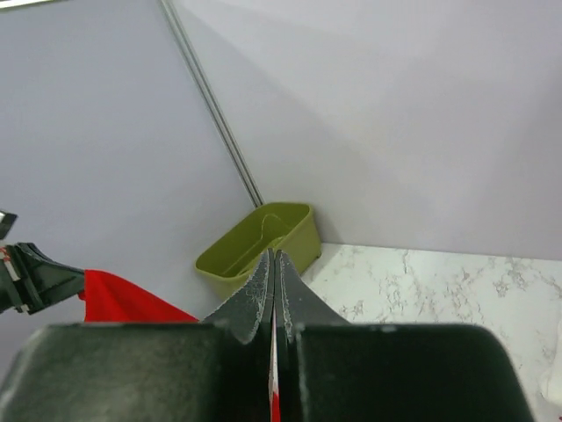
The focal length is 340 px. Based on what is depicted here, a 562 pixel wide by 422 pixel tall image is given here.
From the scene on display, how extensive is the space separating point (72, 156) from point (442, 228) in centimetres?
95.5

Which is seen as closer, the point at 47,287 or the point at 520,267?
the point at 47,287

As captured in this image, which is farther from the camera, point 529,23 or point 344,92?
point 344,92

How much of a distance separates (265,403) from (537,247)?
92.7cm

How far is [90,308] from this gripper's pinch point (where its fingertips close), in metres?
0.446

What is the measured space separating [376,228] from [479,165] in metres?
0.349

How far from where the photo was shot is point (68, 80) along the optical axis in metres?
0.827

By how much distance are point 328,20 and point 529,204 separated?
59.6cm

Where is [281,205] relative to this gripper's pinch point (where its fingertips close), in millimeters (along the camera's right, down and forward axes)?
(9, -44, 1065)

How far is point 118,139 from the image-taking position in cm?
91.5

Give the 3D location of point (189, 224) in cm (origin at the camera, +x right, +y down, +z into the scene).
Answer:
(-28.5, 4.0, 108.1)

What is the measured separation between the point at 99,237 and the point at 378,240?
2.591 ft

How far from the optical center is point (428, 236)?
3.076 feet

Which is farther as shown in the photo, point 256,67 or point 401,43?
point 256,67

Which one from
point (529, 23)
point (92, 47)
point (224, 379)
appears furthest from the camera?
point (92, 47)

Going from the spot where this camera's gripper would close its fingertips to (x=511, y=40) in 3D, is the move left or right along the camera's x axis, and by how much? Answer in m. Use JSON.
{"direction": "right", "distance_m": 0.409}

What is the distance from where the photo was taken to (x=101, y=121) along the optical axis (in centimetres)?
88.3

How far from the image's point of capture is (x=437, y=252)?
937 mm

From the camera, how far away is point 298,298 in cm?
9.4

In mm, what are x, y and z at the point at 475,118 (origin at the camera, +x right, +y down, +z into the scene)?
(404, -193, 700)

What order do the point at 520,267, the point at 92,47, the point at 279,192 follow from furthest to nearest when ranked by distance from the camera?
1. the point at 279,192
2. the point at 92,47
3. the point at 520,267

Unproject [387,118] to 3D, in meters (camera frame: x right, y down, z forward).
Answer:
(0.256, -0.222, 0.810)

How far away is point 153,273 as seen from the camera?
0.994 m

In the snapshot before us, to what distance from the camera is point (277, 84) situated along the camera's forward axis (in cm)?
93.7

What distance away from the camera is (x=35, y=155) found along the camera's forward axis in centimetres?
78.1

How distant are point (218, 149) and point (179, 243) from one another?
1.107 feet

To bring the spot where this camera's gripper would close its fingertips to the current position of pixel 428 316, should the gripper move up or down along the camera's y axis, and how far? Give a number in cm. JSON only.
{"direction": "down", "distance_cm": 21.9}
